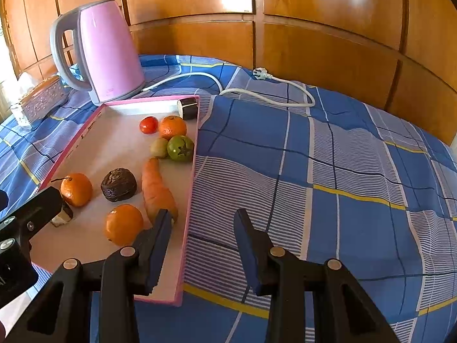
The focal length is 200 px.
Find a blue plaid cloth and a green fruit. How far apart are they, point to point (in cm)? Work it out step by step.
Blue plaid cloth: pixel (338, 178), depth ≈ 20.8 cm
Green fruit: pixel (180, 146), depth ≈ 22.2 cm
Gap across the image ≈ 20.4 cm
Depth gap = 22.2 - 20.8 = 1.4 cm
Total distance = √(gap across the image² + depth gap²) = √(20.4² + 1.4²) = 20.4 cm
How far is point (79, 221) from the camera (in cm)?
18.0
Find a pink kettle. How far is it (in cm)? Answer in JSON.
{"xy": [107, 57], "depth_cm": 32.9}
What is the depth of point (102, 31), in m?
0.292
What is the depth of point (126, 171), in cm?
20.8
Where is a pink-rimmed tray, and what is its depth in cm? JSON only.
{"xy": [110, 141], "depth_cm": 28.2}
